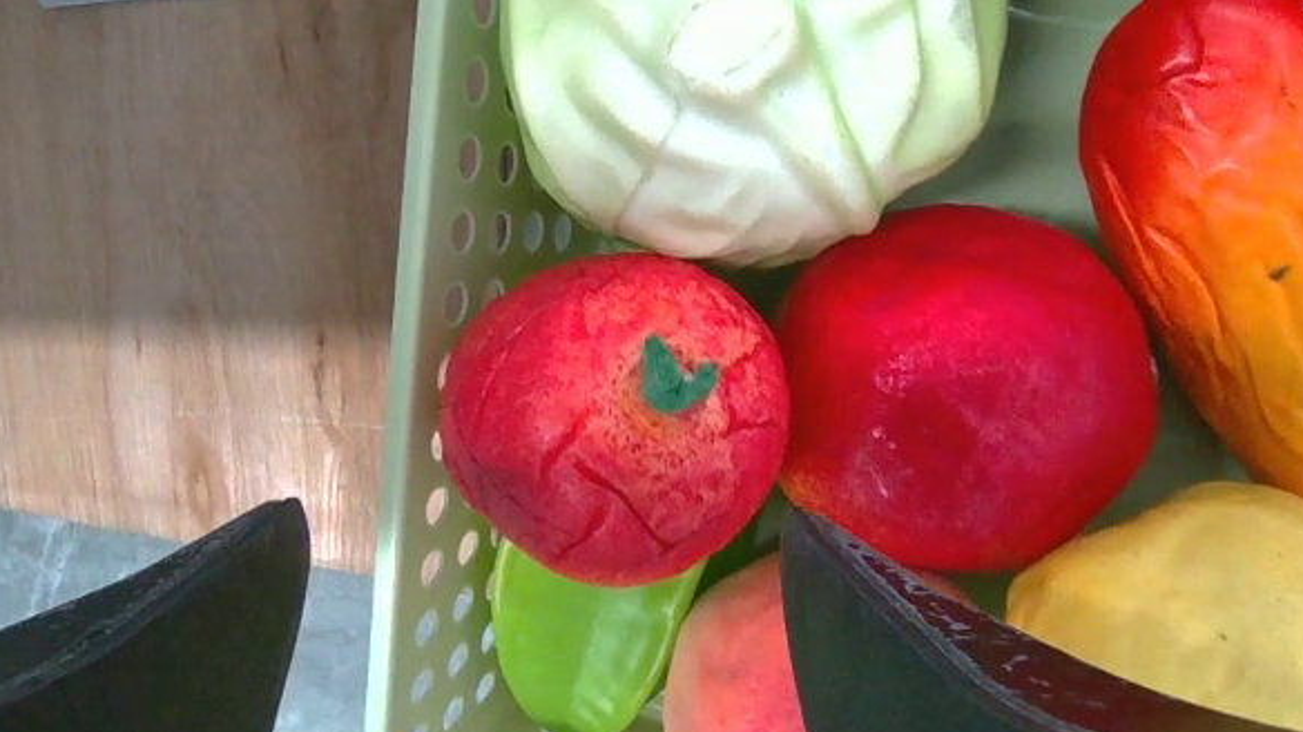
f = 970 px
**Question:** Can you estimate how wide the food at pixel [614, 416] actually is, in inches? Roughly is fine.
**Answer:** Roughly 2in.

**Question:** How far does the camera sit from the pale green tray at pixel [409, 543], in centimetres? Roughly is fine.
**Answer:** 20cm or so.

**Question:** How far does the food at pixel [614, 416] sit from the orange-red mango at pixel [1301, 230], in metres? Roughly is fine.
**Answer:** ~0.12m

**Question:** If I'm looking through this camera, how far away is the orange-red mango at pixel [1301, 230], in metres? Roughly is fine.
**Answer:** Around 0.16m.

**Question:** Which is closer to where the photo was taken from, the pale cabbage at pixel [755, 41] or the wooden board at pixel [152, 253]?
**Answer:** The pale cabbage is nearer the lens.

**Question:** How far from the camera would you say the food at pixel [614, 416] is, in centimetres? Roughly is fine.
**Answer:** About 16cm.

